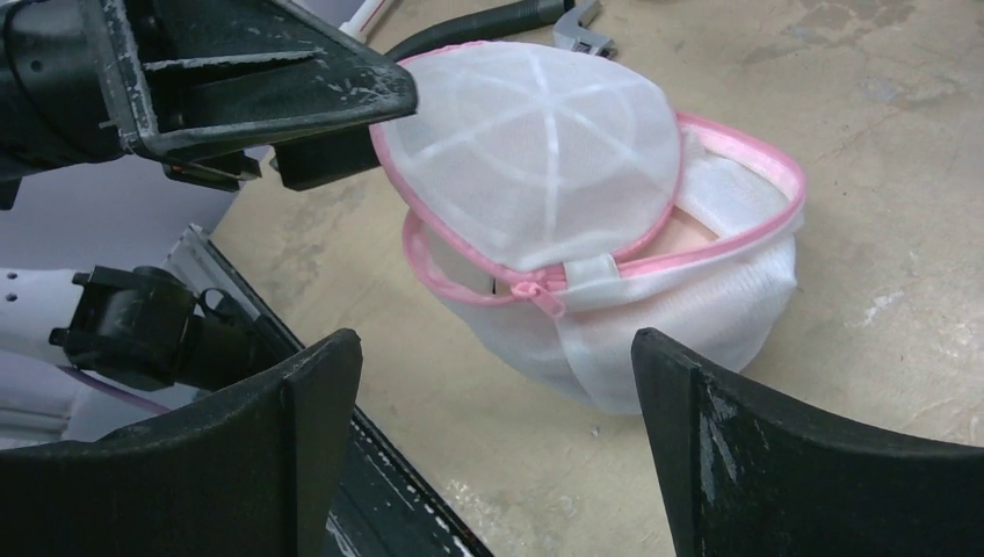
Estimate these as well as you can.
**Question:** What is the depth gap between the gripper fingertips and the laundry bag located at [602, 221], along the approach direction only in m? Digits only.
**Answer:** 0.082

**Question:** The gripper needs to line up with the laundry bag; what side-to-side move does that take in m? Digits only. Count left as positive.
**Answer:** -0.047

